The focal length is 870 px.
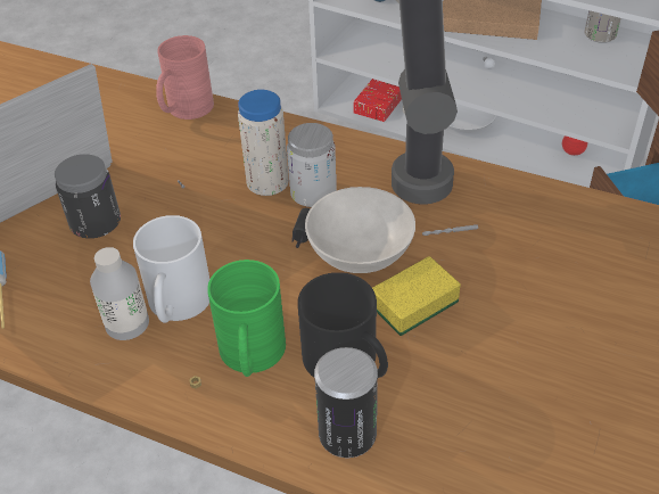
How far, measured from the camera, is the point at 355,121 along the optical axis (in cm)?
239.3

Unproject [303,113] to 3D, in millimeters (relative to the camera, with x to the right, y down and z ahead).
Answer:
(-73, -375, 2443)

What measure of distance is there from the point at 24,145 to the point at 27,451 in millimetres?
763

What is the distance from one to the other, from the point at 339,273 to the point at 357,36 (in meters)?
1.474

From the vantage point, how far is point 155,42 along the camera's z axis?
272.1 cm

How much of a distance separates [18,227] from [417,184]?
575 millimetres

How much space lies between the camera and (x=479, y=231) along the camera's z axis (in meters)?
1.221

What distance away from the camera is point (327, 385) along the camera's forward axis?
89.9 centimetres

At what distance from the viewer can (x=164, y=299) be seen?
109.6 cm

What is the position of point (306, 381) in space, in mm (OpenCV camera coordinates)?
(-27, 162, 1051)

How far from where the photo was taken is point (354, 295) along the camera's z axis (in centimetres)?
105.5

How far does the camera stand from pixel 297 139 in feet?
3.946

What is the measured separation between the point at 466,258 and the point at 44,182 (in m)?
0.615

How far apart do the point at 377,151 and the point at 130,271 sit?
465 millimetres

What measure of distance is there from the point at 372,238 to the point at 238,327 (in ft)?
0.943

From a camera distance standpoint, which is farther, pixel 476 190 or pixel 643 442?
pixel 476 190

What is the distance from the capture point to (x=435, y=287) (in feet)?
3.619

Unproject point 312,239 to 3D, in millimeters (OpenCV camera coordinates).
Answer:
(-23, -10, 1168)

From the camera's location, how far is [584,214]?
1238mm

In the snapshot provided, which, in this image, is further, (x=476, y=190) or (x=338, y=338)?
(x=476, y=190)
